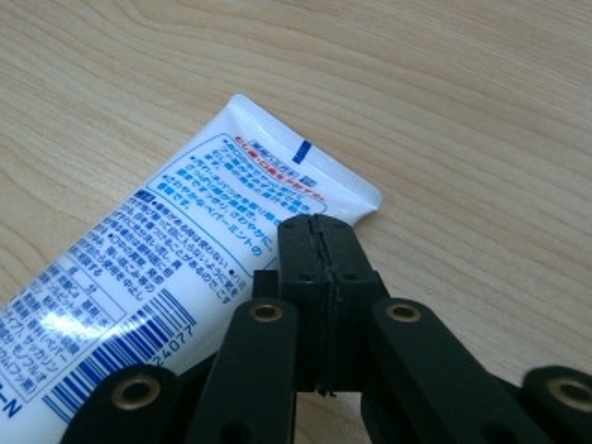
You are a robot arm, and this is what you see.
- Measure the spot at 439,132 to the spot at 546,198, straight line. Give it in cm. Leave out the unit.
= 4.0
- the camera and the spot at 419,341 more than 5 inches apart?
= nope
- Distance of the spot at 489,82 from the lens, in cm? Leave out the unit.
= 15.1
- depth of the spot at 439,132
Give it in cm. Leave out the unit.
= 14.2
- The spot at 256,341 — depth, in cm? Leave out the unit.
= 6.1
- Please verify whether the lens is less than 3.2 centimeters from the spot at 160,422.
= nope
